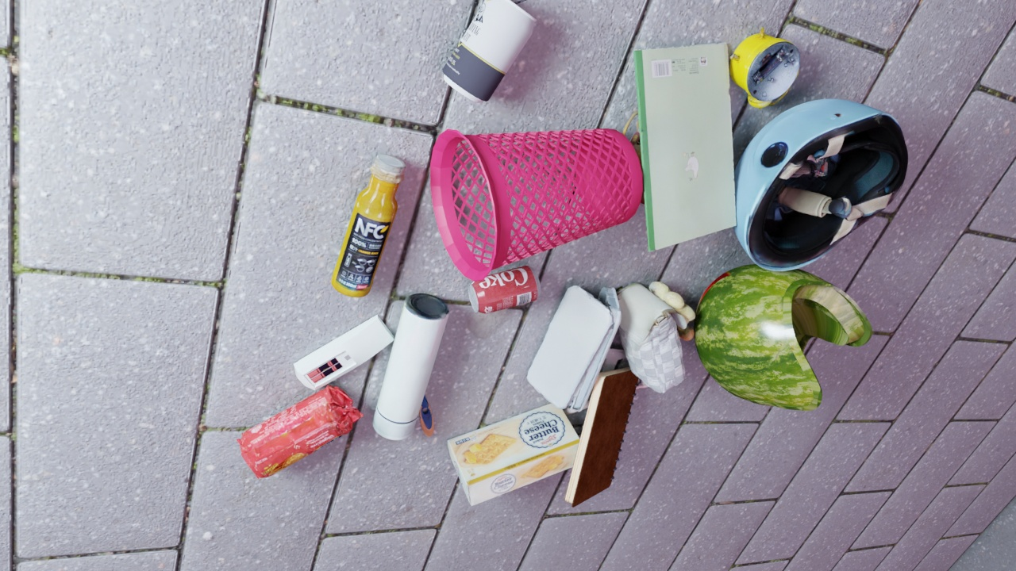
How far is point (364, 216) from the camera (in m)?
0.894
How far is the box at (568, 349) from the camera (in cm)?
115.0
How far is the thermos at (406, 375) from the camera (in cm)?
106.8
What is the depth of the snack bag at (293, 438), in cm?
105.2
